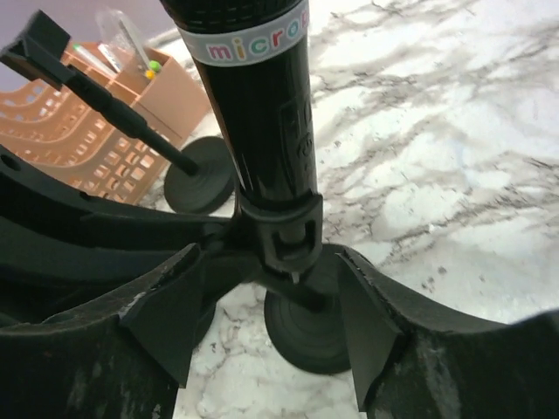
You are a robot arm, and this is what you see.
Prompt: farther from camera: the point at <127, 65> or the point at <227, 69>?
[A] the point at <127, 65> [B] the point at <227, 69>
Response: A

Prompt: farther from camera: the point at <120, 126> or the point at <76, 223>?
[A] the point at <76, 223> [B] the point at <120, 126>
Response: B

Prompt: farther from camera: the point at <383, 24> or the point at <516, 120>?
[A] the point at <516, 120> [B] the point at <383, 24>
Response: B

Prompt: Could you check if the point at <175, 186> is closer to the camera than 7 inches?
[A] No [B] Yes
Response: A

